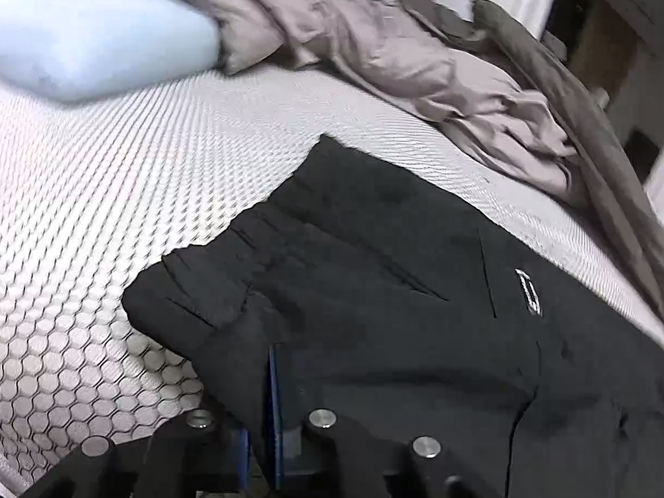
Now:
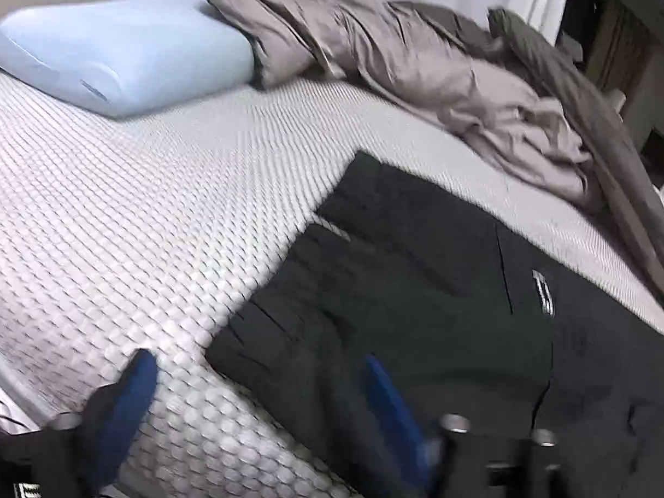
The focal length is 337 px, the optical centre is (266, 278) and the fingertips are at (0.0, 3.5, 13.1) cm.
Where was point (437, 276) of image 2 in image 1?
[403, 269]
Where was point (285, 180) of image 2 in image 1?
[239, 166]
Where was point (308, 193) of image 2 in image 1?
[263, 179]
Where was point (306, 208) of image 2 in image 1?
[259, 194]
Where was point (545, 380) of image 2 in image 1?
[532, 385]
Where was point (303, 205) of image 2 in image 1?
[256, 191]
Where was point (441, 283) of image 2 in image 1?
[407, 276]
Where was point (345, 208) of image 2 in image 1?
[301, 192]
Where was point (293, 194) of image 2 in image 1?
[245, 181]
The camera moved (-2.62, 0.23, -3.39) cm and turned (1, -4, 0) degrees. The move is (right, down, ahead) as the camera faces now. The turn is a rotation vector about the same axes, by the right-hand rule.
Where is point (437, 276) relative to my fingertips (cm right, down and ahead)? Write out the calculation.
In image 1: (403, 269)
Lens distortion: too large to triangulate
Depth: about 28.6 cm
Right of the camera: about 16.0 cm
Down from the camera: about -0.2 cm
Offset = (right, down, depth) - fingertips = (16.0, -0.2, 28.6) - (0.0, 3.5, 13.1) = (16.0, -3.7, 15.5) cm
Between the fingers? no
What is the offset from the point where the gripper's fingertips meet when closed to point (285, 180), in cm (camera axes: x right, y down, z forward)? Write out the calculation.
In image 1: (239, 166)
Lens distortion: too large to triangulate
Depth: about 35.7 cm
Right of the camera: about 2.1 cm
Down from the camera: about -10.7 cm
Offset = (right, down, depth) - fingertips = (2.1, -10.7, 35.7) - (0.0, 3.5, 13.1) = (2.1, -14.2, 22.6) cm
Between the fingers? no
